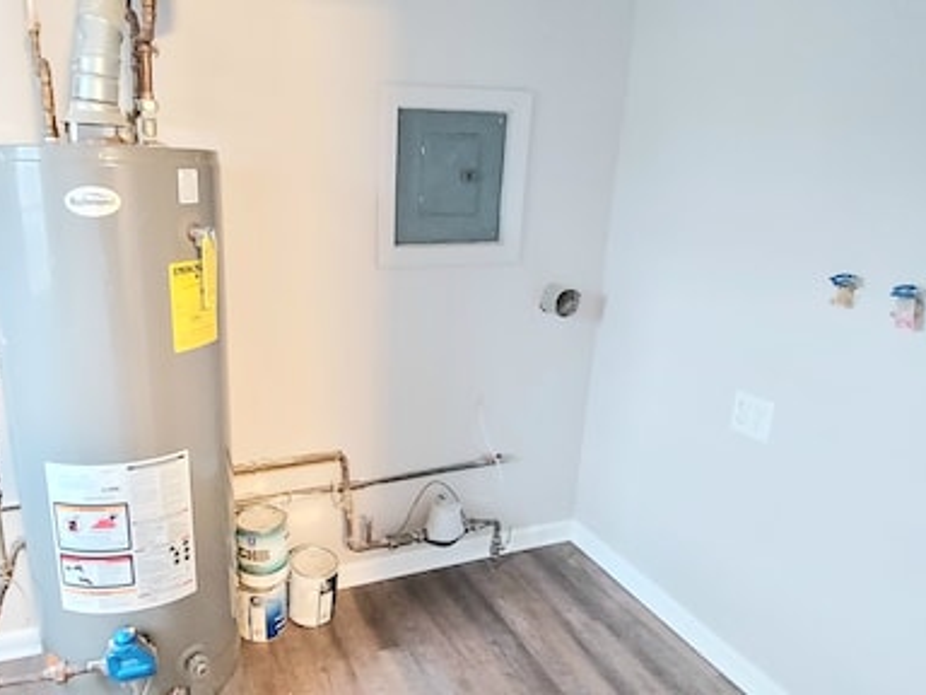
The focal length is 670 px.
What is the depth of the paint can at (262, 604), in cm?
196.6
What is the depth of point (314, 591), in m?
2.043
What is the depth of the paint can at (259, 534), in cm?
194.3
